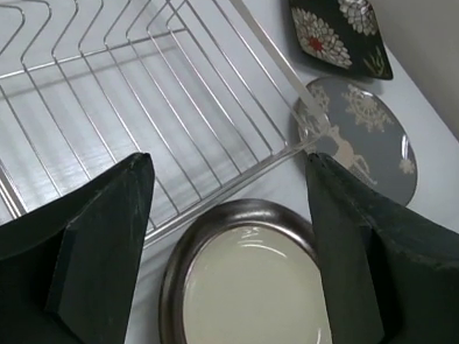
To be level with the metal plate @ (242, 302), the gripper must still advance 0.05 m.
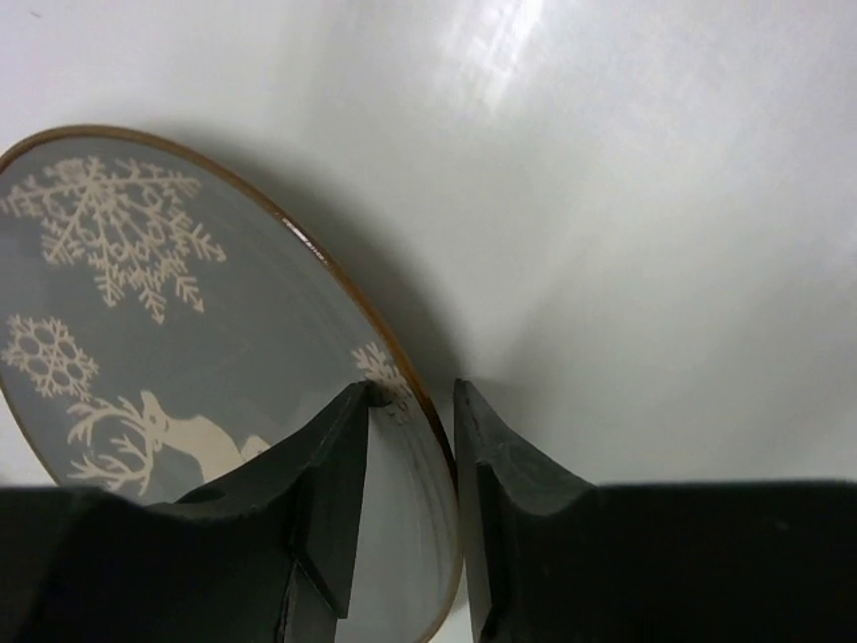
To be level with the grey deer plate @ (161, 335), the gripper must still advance 0.03 m.
